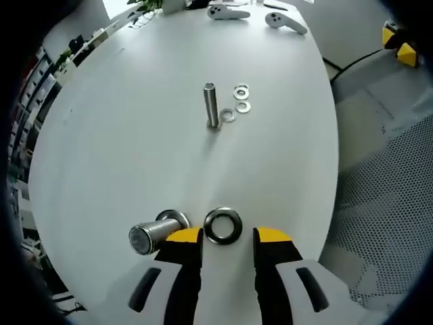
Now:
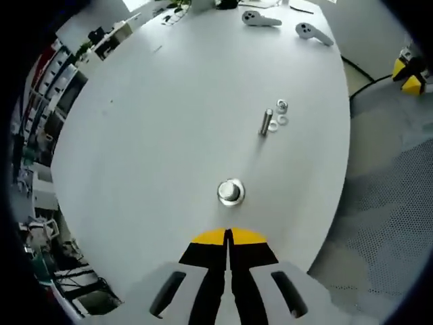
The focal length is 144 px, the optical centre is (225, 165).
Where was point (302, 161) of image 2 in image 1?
[271, 159]
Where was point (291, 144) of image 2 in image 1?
[256, 137]
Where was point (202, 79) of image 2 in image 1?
[154, 73]
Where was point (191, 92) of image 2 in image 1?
[140, 88]
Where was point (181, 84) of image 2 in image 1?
[133, 82]
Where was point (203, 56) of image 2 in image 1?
[162, 51]
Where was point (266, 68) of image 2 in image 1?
[228, 55]
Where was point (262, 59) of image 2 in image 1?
[224, 47]
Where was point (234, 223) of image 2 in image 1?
hidden
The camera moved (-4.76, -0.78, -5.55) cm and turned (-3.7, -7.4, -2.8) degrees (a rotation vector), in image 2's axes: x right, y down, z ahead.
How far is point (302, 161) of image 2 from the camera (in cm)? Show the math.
In image 1: (271, 159)
Lens distortion: too large to triangulate
Depth by eye ≈ 20.2 cm
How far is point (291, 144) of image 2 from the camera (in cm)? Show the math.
In image 1: (256, 137)
Lens distortion: too large to triangulate
Depth by eye ≈ 21.0 cm
